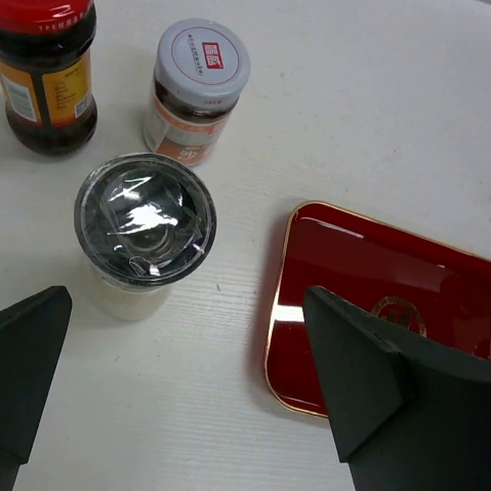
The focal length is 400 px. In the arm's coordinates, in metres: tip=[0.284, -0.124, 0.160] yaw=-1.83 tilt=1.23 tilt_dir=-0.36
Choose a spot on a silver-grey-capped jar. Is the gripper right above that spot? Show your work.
Silver-grey-capped jar: at (146, 220)
Where the gripper would land: (136, 342)
Gap right in the picture ≈ -0.011 m (measured parallel to the ground, though from here the point appears right of the landing spot)
Gap up in the picture ≈ 0.043 m
Picture right, in the arm's axes = (cos(yaw), sin(yaw)) = (cos(-1.83), sin(-1.83)) = (-0.256, -0.967)
Picture up, in the arm's axes = (-sin(yaw), cos(yaw)) = (0.967, -0.256)
Move = gap right × picture right + gap up × picture up = -0.011 × (-0.256, -0.967) + 0.043 × (0.967, -0.256) = (0.044, 0.000) m
Target = tip + move = (0.284, -0.124) + (0.044, 0.000) = (0.328, -0.124) m
Length of the move = √(0.044² + 0.000²) = 0.044 m
Lined up (within 0.02 m)? 0.044 ≥ 0.02, so no
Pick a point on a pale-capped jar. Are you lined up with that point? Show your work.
Pale-capped jar: at (197, 87)
Where the gripper would land: (136, 342)
Gap right in the picture ≈ 0.019 m
Gap up in the picture ≈ 0.143 m
Picture right, in the arm's axes = (cos(yaw), sin(yaw)) = (cos(-1.83), sin(-1.83)) = (-0.256, -0.967)
Picture up, in the arm's axes = (-sin(yaw), cos(yaw)) = (0.967, -0.256)
Move = gap right × picture right + gap up × picture up = 0.019 × (-0.256, -0.967) + 0.143 × (0.967, -0.256) = (0.133, -0.055) m
Target = tip + move = (0.284, -0.124) + (0.133, -0.055) = (0.417, -0.179) m
Length of the move = √(0.133² + (-0.055)²) = 0.144 m
Lined up (within 0.02 m)? 0.144 ≥ 0.02, so no
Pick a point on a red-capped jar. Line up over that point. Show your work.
Red-capped jar: at (31, 72)
Where the gripper would land: (136, 342)
Gap right in the picture ≈ -0.077 m
Gap up in the picture ≈ 0.133 m
Picture right, in the arm's axes = (cos(yaw), sin(yaw)) = (cos(-1.83), sin(-1.83)) = (-0.256, -0.967)
Picture up, in the arm's axes = (-sin(yaw), cos(yaw)) = (0.967, -0.256)
Move = gap right × picture right + gap up × picture up = -0.077 × (-0.256, -0.967) + 0.133 × (0.967, -0.256) = (0.148, 0.040) m
Target = tip + move = (0.284, -0.124) + (0.148, 0.040) = (0.432, -0.084) m
Length of the move = √(0.148² + 0.040²) = 0.153 m
Lined up before the move (within 0.02 m)? 0.153 ≥ 0.02, so no
